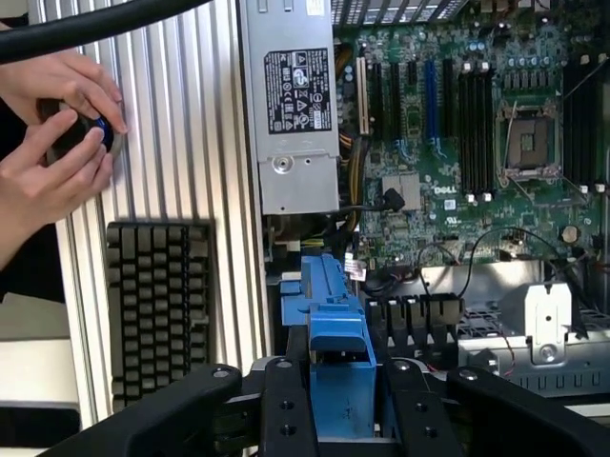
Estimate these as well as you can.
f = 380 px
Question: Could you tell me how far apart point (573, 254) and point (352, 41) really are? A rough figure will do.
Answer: 0.38 meters

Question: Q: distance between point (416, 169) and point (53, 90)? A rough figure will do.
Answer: 0.41 meters

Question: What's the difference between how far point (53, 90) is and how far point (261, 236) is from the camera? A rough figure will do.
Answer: 0.08 meters

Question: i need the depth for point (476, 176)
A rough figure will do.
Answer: 0.45 meters

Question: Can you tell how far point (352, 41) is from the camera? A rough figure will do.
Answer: 0.44 meters

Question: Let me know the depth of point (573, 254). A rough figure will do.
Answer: 0.46 meters

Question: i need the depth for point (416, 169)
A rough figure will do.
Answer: 0.45 meters

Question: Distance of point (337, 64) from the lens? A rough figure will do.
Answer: 0.37 meters

